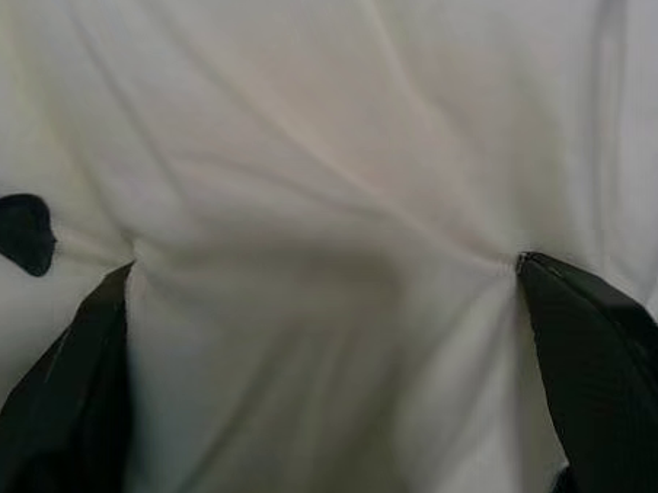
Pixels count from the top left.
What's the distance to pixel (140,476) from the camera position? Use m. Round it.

~0.09 m.

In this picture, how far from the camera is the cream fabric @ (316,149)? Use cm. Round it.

~9 cm.

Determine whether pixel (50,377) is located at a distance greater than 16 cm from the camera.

No.

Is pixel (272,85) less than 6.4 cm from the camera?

No.

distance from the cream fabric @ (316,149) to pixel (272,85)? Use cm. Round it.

~1 cm.

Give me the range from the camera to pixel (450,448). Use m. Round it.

~0.11 m.

